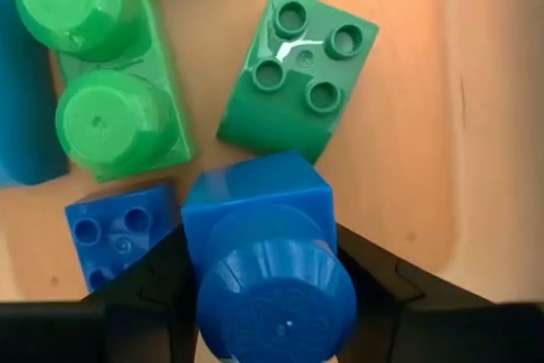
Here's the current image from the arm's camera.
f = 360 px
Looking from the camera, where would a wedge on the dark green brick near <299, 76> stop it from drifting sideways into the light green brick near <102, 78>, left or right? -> left
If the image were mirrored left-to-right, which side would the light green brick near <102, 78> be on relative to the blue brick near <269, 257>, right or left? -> right
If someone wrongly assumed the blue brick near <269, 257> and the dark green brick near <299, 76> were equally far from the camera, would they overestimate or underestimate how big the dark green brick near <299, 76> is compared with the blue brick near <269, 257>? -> underestimate
